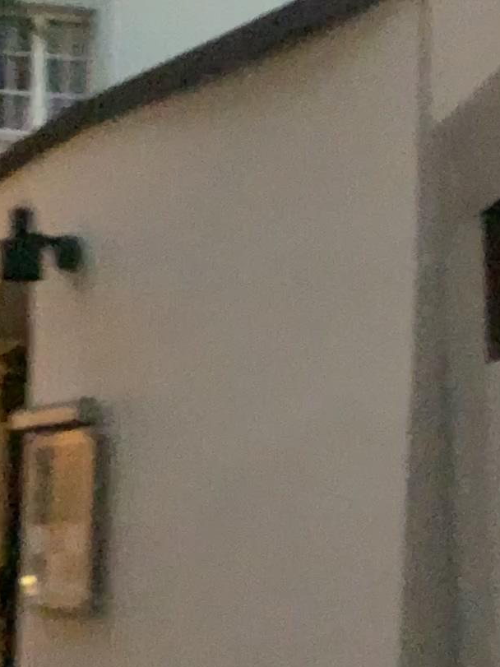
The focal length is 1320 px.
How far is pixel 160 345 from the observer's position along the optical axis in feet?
11.5

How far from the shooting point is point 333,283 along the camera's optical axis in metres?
2.97

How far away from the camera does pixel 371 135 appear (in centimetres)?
291

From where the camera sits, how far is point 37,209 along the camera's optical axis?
420 cm

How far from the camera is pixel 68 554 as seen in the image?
12.1 ft

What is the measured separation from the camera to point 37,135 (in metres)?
4.15

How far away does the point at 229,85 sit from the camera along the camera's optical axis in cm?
339

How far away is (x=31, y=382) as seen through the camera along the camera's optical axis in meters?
3.98

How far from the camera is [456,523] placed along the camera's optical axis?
8.42 feet

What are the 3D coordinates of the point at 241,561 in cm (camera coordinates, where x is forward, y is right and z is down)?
(309, -2, 53)
